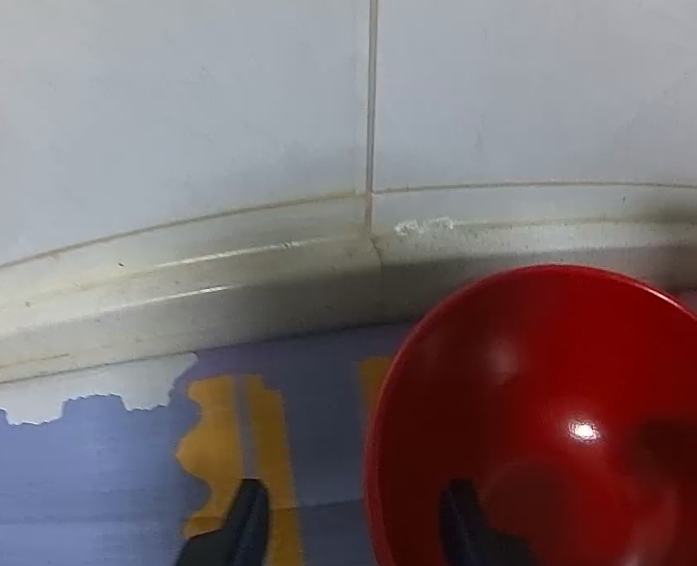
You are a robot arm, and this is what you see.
further back: the tiled wall at pixel (198, 58) or the point at (549, 247) = the point at (549, 247)
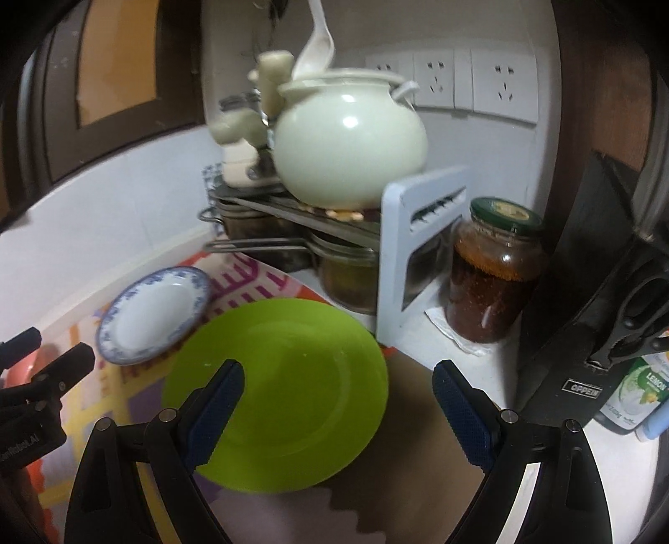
further back: the metal rack at pixel (318, 218) or the blue-rimmed plate at pixel (153, 320) = the blue-rimmed plate
